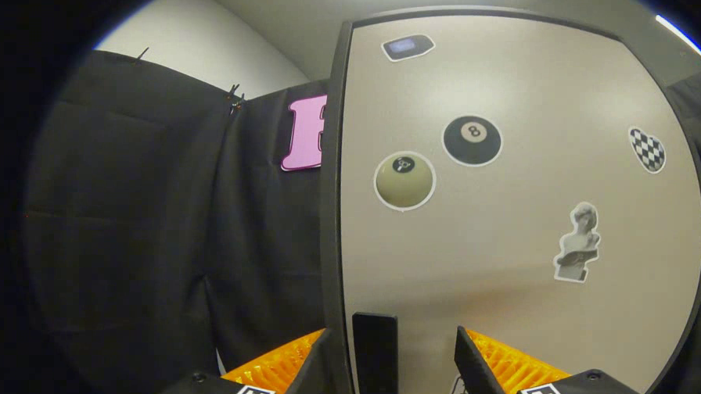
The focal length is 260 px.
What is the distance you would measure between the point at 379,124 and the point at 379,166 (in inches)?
1.73

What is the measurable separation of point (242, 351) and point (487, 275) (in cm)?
116.4

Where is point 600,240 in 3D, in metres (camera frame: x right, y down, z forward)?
(0.181, 0.028, 0.112)

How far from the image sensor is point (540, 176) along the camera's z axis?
14.4 centimetres

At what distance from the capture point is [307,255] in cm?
81.6

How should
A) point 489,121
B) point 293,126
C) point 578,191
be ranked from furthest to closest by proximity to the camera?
point 293,126, point 489,121, point 578,191

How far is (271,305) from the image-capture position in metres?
0.827

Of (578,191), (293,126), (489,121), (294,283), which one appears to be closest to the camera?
(578,191)

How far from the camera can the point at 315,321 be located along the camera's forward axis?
29.96 inches

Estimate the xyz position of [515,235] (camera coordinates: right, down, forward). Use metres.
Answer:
(0.114, 0.028, 0.145)

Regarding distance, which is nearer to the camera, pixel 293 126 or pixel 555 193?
pixel 555 193

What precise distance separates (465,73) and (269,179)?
33.72 inches

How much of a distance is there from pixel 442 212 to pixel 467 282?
0.061 metres

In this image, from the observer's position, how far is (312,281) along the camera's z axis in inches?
31.18

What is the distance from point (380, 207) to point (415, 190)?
0.100 feet

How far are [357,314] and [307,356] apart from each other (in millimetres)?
78

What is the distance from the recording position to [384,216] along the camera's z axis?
18.9 centimetres

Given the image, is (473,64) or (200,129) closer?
(473,64)

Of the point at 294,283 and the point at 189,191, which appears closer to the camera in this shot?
the point at 294,283

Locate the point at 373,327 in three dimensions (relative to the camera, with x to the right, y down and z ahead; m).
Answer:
(0.014, 0.111, 0.165)

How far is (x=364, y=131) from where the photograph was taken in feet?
0.700

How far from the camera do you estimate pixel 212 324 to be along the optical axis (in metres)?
0.918

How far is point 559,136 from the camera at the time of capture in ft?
0.463
